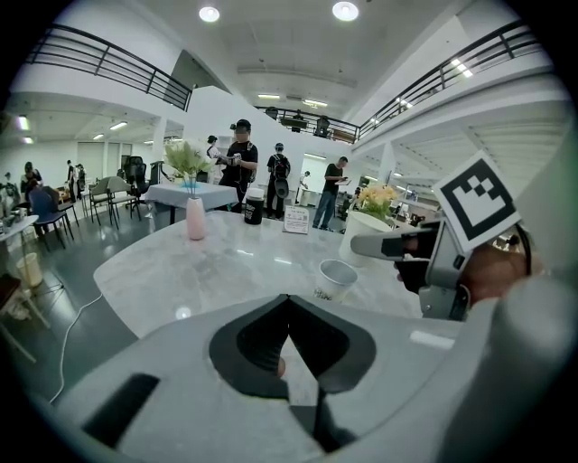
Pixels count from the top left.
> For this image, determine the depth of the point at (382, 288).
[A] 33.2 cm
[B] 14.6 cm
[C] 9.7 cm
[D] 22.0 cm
A
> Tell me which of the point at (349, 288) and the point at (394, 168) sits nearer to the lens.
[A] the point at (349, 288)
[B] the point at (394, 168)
A
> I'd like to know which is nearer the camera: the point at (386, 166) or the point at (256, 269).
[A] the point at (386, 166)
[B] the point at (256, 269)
B
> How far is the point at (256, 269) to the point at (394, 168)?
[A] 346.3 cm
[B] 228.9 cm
A
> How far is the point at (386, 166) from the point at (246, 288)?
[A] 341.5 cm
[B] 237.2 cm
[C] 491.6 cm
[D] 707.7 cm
A
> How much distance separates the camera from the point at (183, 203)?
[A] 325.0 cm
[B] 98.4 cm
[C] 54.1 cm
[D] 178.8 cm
B
